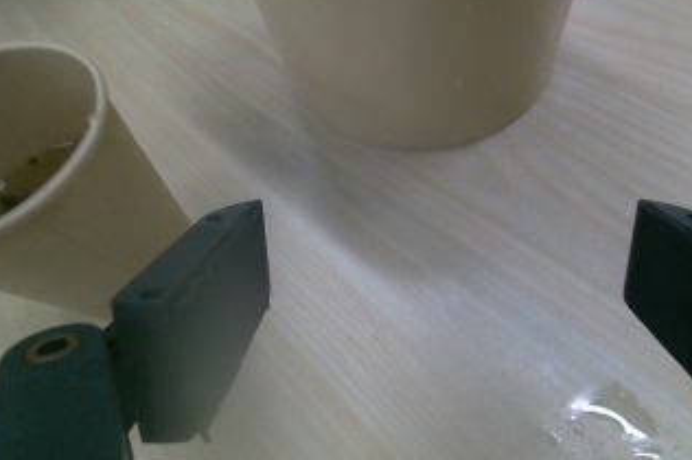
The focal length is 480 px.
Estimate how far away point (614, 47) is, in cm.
24.1
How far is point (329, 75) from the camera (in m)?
0.186
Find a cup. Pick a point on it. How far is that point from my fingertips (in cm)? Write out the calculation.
Where the fingertips would meet: at (441, 224), depth ≈ 11.2 cm
Cup: at (62, 250), depth ≈ 13.2 cm
Ahead = object depth − fingertip depth = 13.2 − 11.2 = 2.0 cm
Right of the fingertips ≈ -10.4 cm
Down from the fingertips ≈ 0.9 cm
Distance = √(ahead² + right² + down²) = √(2.0² + (-10.4)² + 0.9²) = 10.6 cm
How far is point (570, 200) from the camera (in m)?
0.197
